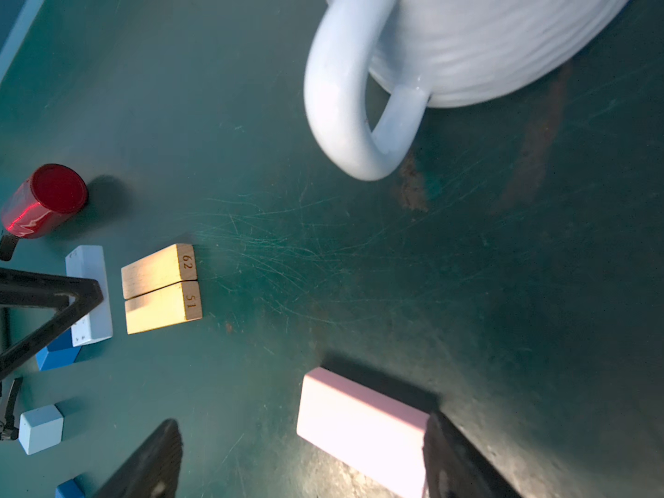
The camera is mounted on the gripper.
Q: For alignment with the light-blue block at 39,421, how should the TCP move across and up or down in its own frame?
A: left: 267mm; down: 209mm
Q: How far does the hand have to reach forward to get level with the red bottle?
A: 226mm
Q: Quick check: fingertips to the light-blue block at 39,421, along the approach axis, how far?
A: 163mm
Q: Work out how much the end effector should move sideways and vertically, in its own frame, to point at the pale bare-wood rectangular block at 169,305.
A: left: 84mm; down: 39mm
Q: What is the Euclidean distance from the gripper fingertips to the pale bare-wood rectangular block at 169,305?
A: 151mm
